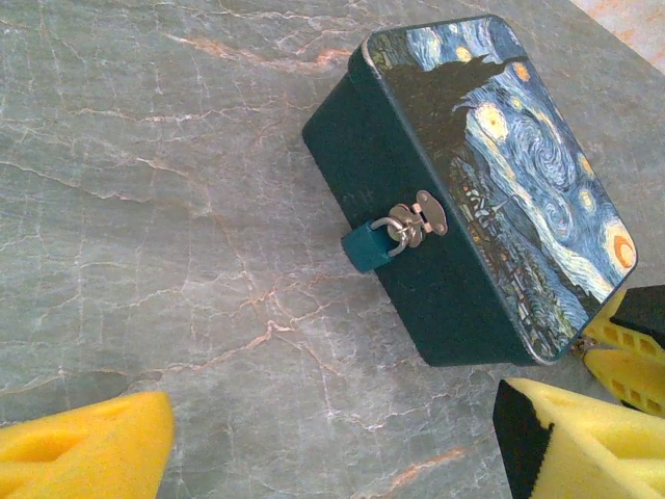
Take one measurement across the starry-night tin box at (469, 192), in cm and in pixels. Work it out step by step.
Physical span ≈ 17.3 cm
Edges: (381, 30), (559, 358)
Apparent span = √((559 − 381)² + (358 − 30)²) = 373 px
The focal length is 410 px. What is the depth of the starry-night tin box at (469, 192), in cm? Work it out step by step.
Depth = focal length × physical span / apparent span = 410 × 17.3 / 373 = 19.0 cm
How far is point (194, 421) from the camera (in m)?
0.176
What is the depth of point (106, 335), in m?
0.169
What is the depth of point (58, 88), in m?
0.188
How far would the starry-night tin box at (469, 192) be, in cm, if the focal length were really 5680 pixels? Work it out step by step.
Depth = focal length × physical span / apparent span = 5680 × 17.3 / 373 = 263.4 cm
